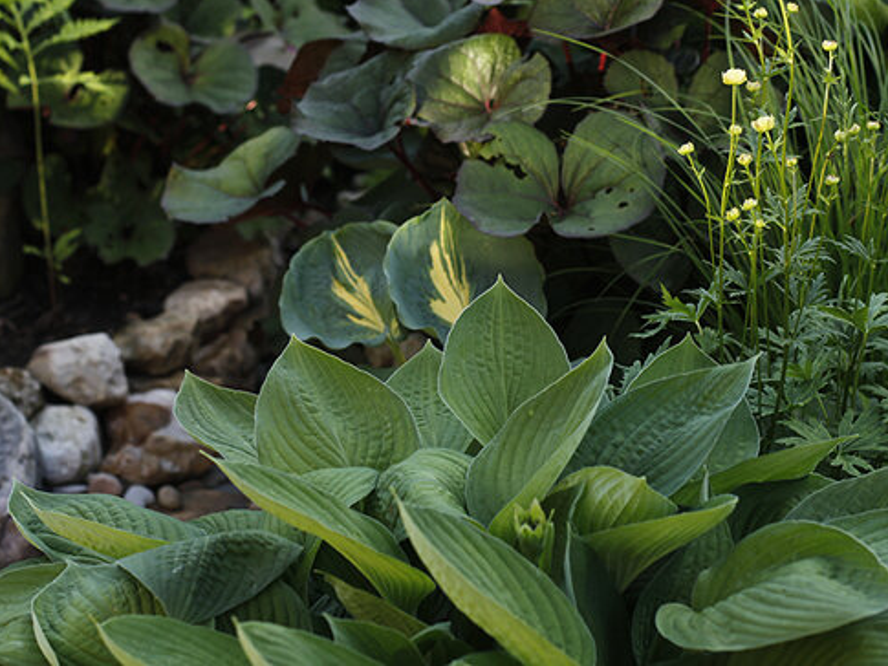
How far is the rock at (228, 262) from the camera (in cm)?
353.3
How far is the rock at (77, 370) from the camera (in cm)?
304.3
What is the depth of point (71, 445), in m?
2.943
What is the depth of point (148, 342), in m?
3.277
